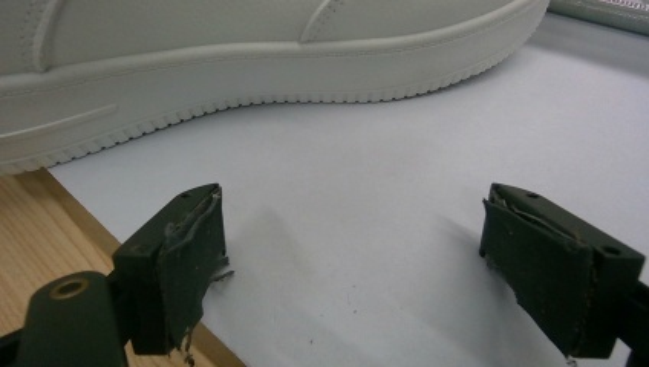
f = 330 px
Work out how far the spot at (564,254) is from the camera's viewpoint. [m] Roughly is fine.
Approx. 0.06 m
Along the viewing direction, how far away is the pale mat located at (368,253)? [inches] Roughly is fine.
Approx. 4 in
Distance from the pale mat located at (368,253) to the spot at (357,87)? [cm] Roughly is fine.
Approx. 7 cm
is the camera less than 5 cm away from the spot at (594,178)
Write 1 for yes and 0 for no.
0
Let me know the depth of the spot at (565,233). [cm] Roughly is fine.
Approx. 6 cm
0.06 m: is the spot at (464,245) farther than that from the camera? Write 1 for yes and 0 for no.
1
